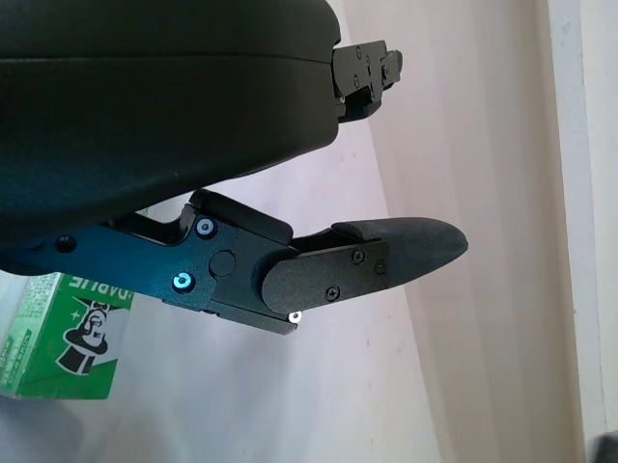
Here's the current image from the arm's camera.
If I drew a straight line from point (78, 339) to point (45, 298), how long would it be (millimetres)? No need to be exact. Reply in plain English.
Around 19 mm, point to point.

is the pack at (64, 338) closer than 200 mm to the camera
Yes

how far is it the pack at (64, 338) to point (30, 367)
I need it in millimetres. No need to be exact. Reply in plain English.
About 13 mm apart.

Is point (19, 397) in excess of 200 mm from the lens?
No

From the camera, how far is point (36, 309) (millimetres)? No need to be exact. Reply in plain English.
About 136 mm.

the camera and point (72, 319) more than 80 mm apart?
Yes

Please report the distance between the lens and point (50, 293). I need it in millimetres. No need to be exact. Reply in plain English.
I'd estimate 136 mm.

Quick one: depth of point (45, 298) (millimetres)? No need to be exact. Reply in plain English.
Approximately 136 mm.

